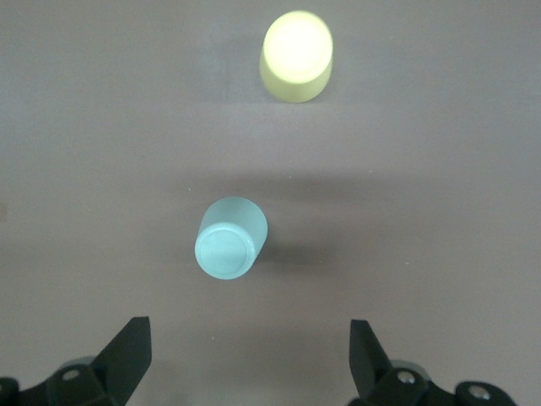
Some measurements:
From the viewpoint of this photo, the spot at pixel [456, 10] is 0.339 m away.
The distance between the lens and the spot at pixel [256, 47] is 0.355 m.
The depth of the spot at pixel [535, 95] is 0.352 m.
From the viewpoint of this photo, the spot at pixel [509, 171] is 0.369 m away.
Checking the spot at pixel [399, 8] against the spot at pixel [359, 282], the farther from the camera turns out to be the spot at pixel [359, 282].
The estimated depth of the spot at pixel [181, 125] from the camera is 0.375 m.
